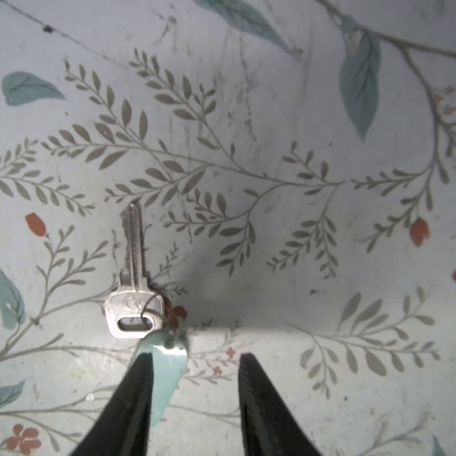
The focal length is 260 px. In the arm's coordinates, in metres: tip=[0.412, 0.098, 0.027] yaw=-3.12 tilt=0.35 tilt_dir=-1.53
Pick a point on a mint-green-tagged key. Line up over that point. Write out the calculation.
Mint-green-tagged key: at (160, 342)
Where the gripper would land: (194, 340)
Error right in the image ≈ -0.015 m
Error up in the image ≈ 0.000 m
Image right, in the arm's axes = (cos(yaw), sin(yaw)) = (cos(-3.12), sin(-3.12)) = (-1.000, -0.022)
Image up, in the arm's axes = (-sin(yaw), cos(yaw)) = (0.022, -1.000)
Move = error right * image right + error up * image up = -0.015 * (-1.000, -0.022) + 0.000 * (0.022, -1.000) = (0.015, 0.000) m
Target = tip + move = (0.412, 0.098) + (0.015, 0.000) = (0.427, 0.098) m
Distance to move = sqrt(0.015^2 + 0.000^2) = 0.015 m
Lined up before moving (within 0.02 m)? 0.015 < 0.02, so yes
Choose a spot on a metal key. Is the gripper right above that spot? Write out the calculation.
Metal key: at (130, 325)
Where the gripper would land: (194, 340)
Error right in the image ≈ -0.028 m
Error up in the image ≈ 0.008 m
Image right, in the arm's axes = (cos(yaw), sin(yaw)) = (cos(-3.12), sin(-3.12)) = (-1.000, -0.022)
Image up, in the arm's axes = (-sin(yaw), cos(yaw)) = (0.022, -1.000)
Move = error right * image right + error up * image up = -0.028 * (-1.000, -0.022) + 0.008 * (0.022, -1.000) = (0.028, -0.007) m
Target = tip + move = (0.412, 0.098) + (0.028, -0.007) = (0.440, 0.091) m
Distance to move = sqrt(0.028^2 + (-0.007)^2) = 0.029 m
Lined up (within 0.02 m)? 0.029 >= 0.02, so no
